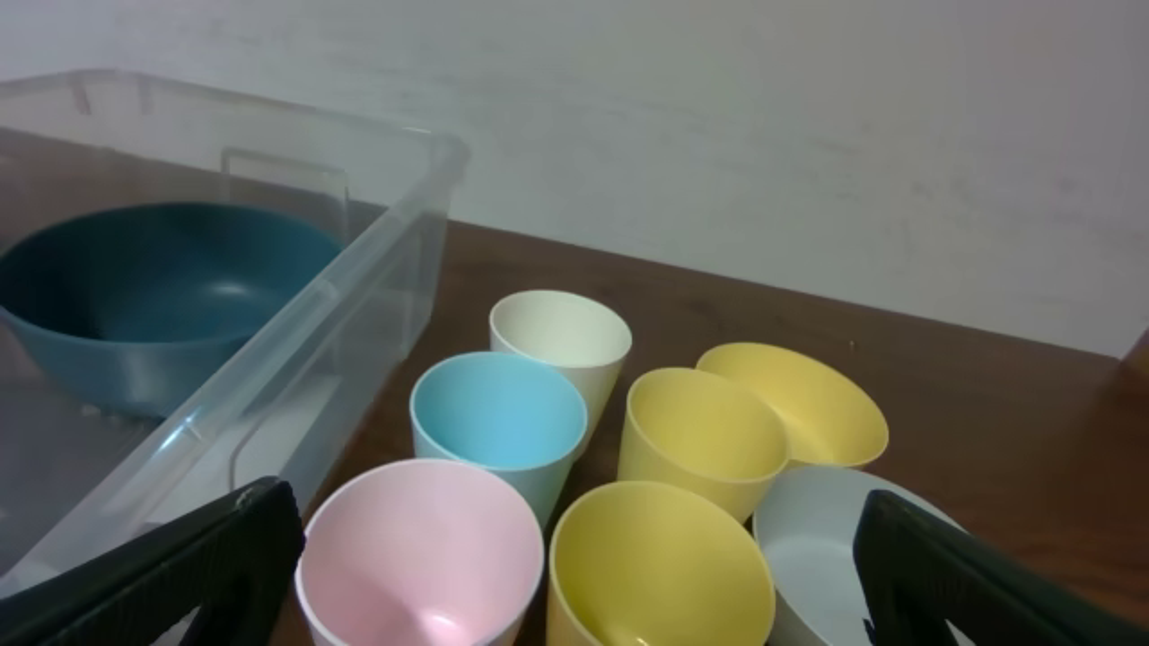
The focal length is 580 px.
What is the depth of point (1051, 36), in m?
0.48
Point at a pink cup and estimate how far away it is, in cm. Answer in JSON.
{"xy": [421, 562], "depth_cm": 23.6}
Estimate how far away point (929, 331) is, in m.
0.58
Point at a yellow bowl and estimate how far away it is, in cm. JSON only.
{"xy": [832, 415], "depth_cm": 39.3}
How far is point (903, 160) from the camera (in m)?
0.54
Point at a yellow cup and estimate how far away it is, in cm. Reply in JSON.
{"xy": [704, 436], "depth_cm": 31.1}
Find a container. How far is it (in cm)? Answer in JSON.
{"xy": [117, 137], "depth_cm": 40.7}
